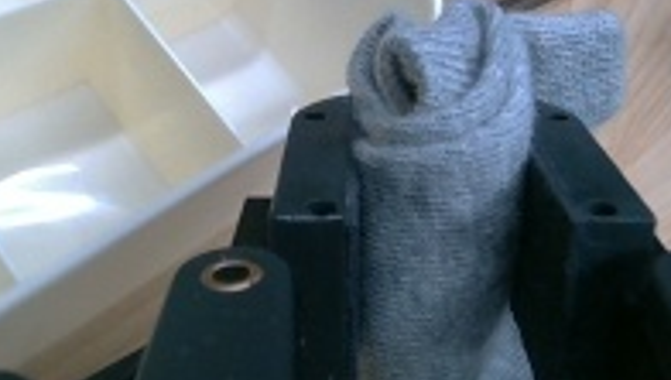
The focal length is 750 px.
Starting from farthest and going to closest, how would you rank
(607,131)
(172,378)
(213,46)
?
(607,131) > (213,46) > (172,378)

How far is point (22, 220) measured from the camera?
19.6 cm

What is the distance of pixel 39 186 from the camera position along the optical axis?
0.659ft

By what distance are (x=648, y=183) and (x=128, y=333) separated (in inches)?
8.19

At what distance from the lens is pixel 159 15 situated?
0.214m

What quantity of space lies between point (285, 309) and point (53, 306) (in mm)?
94

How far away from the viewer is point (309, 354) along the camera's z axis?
0.265ft

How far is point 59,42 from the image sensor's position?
19.0 centimetres

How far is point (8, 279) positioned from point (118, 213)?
5.9 centimetres

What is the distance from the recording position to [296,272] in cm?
7.8

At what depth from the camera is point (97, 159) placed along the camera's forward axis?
0.691 feet

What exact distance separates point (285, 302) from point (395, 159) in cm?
2.5

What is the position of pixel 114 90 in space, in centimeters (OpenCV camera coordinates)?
(-6.1, -2.8, 20.7)

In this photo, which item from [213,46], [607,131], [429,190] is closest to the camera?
[429,190]

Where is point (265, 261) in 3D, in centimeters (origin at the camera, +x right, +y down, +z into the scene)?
(-0.7, 0.7, 7.4)

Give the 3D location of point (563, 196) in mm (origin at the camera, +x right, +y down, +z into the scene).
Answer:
(24, 1, 79)

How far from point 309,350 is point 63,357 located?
123 mm

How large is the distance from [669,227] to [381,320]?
23.3 cm

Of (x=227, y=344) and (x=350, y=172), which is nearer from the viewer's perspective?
(x=227, y=344)

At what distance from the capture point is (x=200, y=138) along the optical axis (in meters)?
0.188

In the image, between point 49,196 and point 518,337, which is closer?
point 518,337

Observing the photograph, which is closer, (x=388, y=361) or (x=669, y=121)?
(x=388, y=361)

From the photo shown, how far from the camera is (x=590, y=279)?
0.249 feet
